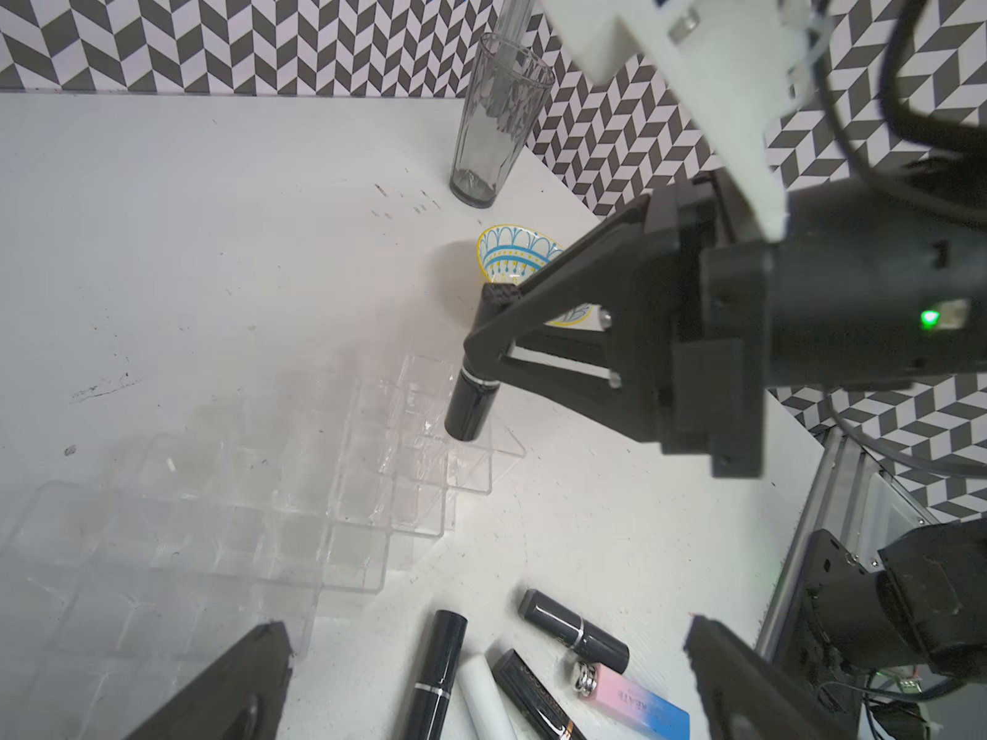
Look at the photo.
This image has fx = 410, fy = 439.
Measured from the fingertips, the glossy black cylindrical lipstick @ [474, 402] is 4.5 inches away.
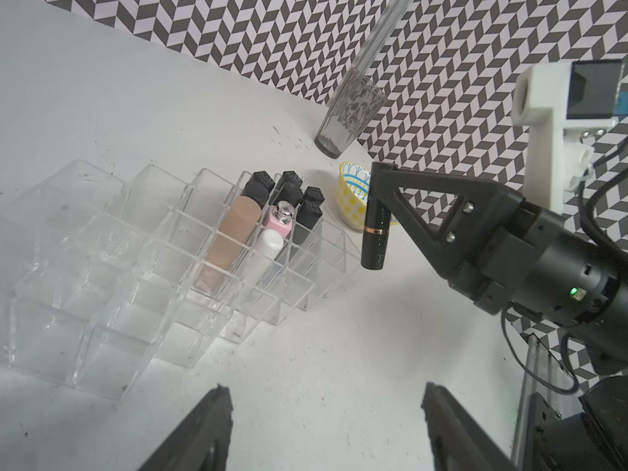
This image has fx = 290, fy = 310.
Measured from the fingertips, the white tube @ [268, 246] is 5.6 inches away.
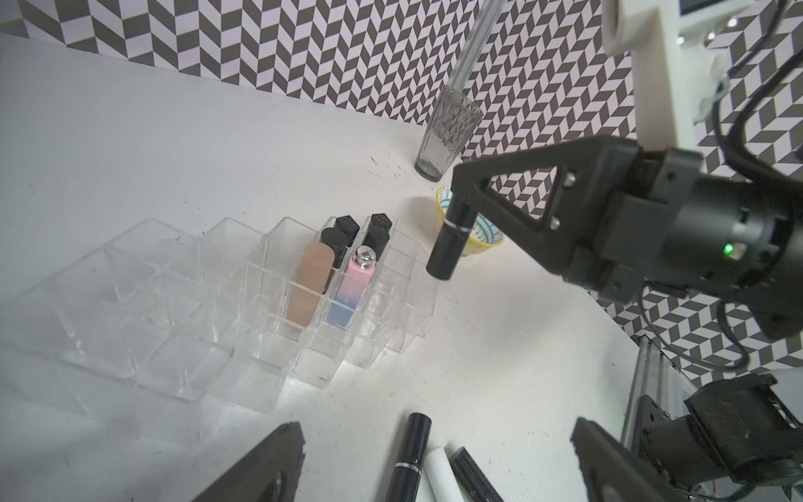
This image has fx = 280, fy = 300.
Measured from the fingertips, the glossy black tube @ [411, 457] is 5.5 inches away.
